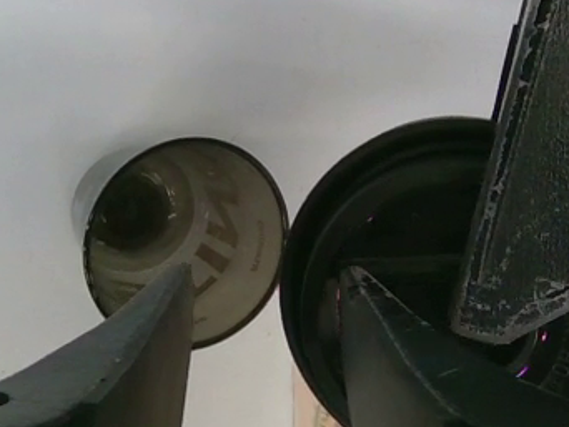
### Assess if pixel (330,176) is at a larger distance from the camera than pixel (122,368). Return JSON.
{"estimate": true}

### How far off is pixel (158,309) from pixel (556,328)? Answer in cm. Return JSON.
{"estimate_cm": 9.3}

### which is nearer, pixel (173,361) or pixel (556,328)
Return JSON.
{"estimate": "pixel (173,361)"}

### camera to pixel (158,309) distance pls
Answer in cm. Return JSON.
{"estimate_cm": 11.1}

